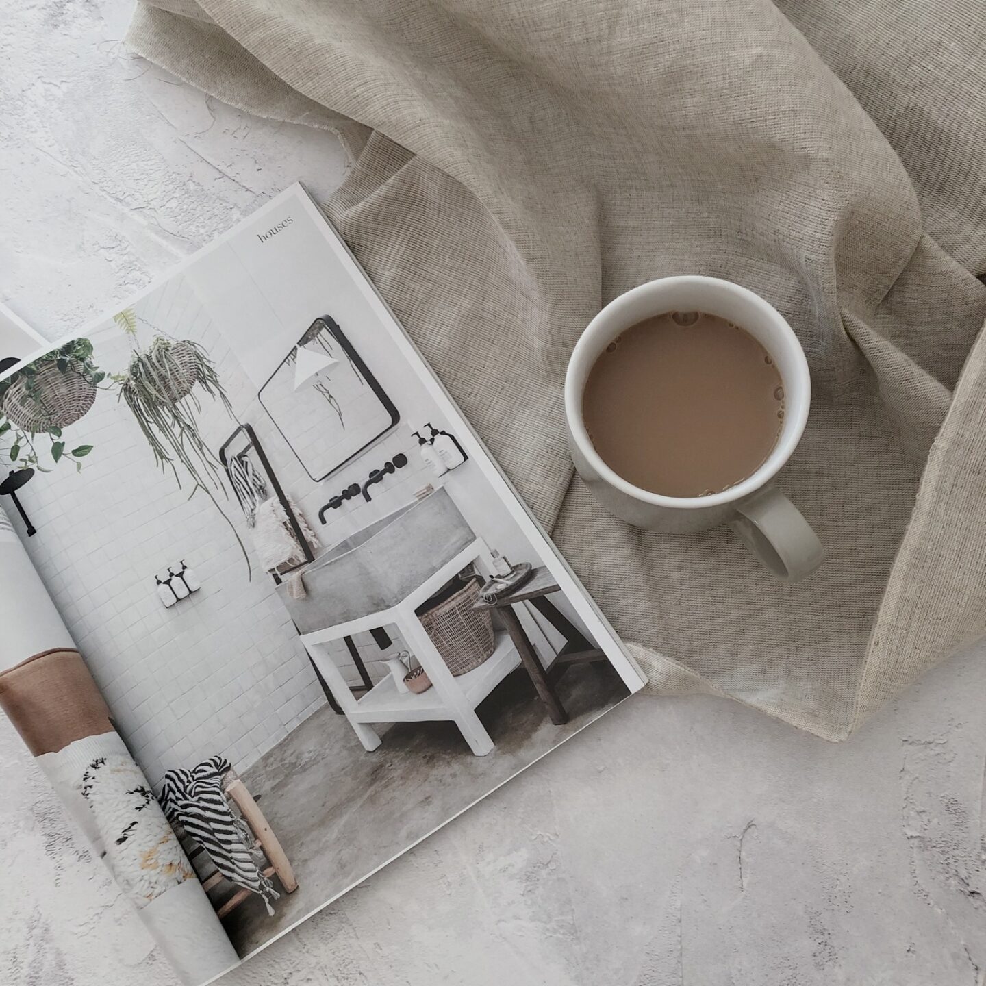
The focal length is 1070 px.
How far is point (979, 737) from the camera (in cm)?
41.4
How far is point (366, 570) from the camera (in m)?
0.429
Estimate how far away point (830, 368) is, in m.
0.412
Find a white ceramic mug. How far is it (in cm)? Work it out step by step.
Location: (743, 497)
Edge pixels: (642, 284), (781, 577)
Size in the image = √((781 - 642)² + (577 - 284)²) = 324 px
Actual size ≈ 11.3 cm
Distance = focal length · actual size / size in the image = 1070 · 11.3 / 324 = 37.3 cm
